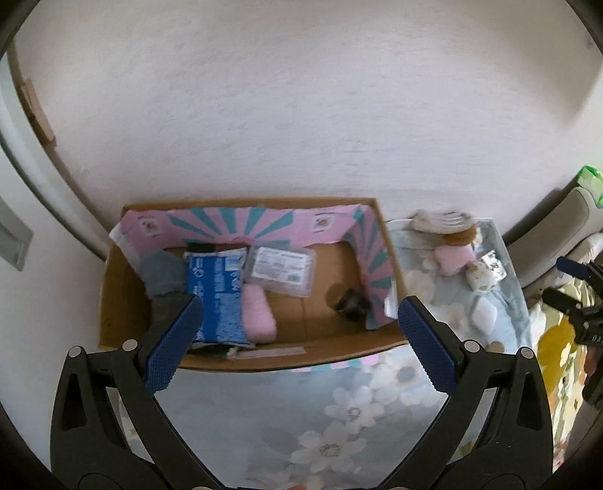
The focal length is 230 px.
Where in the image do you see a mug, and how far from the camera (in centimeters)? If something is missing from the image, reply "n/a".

n/a

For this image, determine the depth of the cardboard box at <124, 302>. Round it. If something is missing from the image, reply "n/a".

22cm

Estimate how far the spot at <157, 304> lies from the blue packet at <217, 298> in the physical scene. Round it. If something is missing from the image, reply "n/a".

8cm

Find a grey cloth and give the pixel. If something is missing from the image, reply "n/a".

<164, 273>

